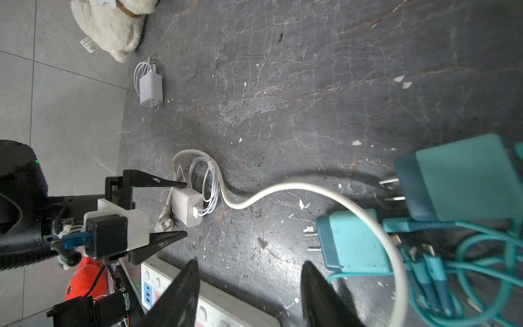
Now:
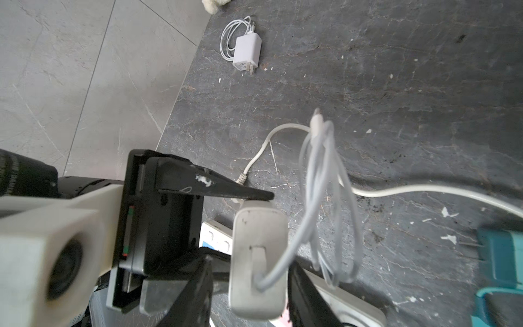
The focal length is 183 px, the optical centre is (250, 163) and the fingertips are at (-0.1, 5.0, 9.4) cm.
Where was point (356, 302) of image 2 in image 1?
[252, 315]
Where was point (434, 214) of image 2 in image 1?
[294, 208]
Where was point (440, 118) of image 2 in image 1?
[281, 114]
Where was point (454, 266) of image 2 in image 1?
[317, 258]
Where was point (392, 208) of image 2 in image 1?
[267, 211]
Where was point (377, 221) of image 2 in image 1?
[260, 226]
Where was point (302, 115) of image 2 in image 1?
[197, 137]
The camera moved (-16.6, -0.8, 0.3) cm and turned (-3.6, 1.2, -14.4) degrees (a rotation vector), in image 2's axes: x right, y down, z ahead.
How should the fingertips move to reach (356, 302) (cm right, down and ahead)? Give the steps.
Match in image 1: (252, 315)
Lens distortion: small
Without the rotation = (252, 315) rotated by (3.6, -1.2, 14.4) degrees = (213, 292)
Parallax in x = 213 - 356 = -143 px
Pixels from centre = 213 - 250 = -37 px
Depth = (focal length × move right - pixels from centre × move ahead) / parallax = (183 × (-16.6) - (-37) × 0.3) / (-143) = (-3037.8 - (-11.1)) / (-143) = -3026.7 / (-143) = 21.2 cm
Right of the camera ≈ 12.3 cm
Down from the camera ≈ 15.1 cm
From the fingertips = (right, down, depth) - fingertips = (12.3, 15.1, 21.2) - (-0.1, 5.0, 9.4) = (12.4, 10.1, 11.8) cm
If I closed now, would that point be between the fingertips? no
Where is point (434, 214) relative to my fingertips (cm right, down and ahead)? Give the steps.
Match in image 1: (294, 208)
Lens distortion: small
Without the rotation = (294, 208) rotated by (3.6, -1.2, 14.4) degrees = (278, 205)
Parallax in x = 278 - 434 = -156 px
Pixels from centre = 278 - 250 = 28 px
Depth = (focal length × move right - pixels from centre × move ahead) / parallax = (183 × (-16.6) - 28 × 0.3) / (-156) = (-3037.8 - 8.4) / (-156) = -3046.2 / (-156) = 19.5 cm
Right of the camera ≈ 19.6 cm
Down from the camera ≈ 5.1 cm
From the fingertips = (right, down, depth) - fingertips = (19.6, 5.1, 19.5) - (-0.1, 5.0, 9.4) = (19.7, 0.1, 10.1) cm
If I closed now, would that point be between the fingertips? no
